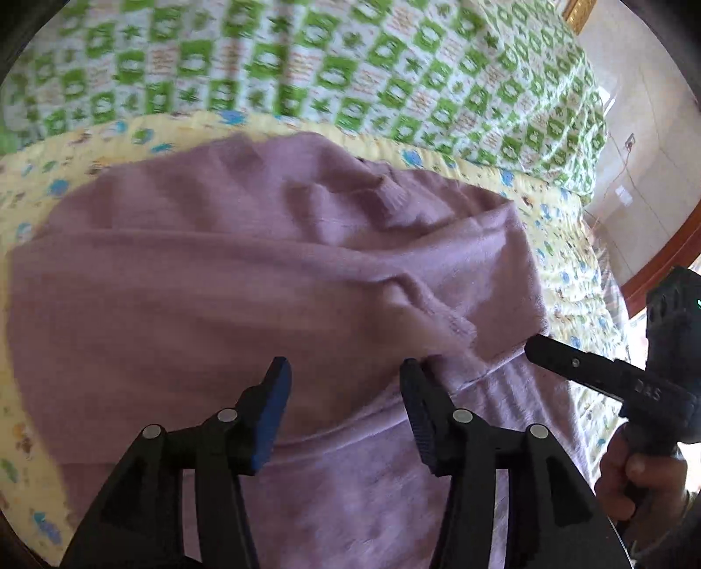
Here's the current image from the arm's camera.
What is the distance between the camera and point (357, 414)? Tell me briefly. The range from the camera to point (357, 414) is 14.0 cm.
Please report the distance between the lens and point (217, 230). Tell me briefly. Measured from the camera, point (217, 230) is 16.1 cm away.
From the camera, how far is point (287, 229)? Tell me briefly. In camera coordinates, point (287, 229) has a depth of 17.6 cm.
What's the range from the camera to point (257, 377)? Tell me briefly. The camera is separated from point (257, 377) by 14.1 cm.
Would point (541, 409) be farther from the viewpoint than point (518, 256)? No.
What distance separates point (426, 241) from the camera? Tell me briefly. Point (426, 241) sits 21.0 cm from the camera.
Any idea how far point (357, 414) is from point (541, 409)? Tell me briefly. The straight-line distance between point (357, 414) and point (541, 409) is 17.6 cm.
